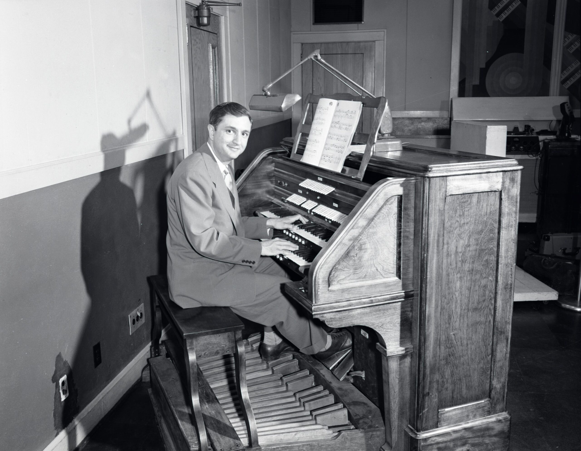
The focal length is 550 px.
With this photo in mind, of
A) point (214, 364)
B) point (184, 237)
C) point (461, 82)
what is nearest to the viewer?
point (184, 237)

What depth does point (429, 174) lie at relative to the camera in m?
2.05

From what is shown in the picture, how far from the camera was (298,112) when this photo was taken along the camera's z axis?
7801mm

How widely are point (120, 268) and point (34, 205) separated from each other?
0.81 metres

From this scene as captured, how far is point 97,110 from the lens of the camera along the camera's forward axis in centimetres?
253

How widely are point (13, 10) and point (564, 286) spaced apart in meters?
4.19

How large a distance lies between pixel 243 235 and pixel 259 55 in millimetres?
3435

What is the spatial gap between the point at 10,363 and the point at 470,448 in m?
1.88

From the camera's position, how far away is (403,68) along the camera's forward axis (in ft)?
24.7

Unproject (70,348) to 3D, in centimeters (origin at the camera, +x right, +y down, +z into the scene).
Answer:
(-96, 54, 241)

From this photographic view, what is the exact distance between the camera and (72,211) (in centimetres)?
237

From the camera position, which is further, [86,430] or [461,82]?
[461,82]

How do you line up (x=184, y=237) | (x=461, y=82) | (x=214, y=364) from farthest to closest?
(x=461, y=82) > (x=214, y=364) > (x=184, y=237)

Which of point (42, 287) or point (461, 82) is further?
point (461, 82)

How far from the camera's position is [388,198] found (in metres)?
2.08

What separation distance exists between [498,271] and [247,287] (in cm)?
108

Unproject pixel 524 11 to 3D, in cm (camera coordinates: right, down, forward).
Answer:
(304, -278, 715)

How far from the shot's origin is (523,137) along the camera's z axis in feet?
20.4

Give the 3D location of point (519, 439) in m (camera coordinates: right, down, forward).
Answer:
(1.05, 0.98, 2.53)

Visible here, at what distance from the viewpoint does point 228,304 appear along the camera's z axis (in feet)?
8.13

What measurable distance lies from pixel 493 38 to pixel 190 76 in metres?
5.05

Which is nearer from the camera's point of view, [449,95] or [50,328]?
[50,328]

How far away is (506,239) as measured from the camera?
2.24m
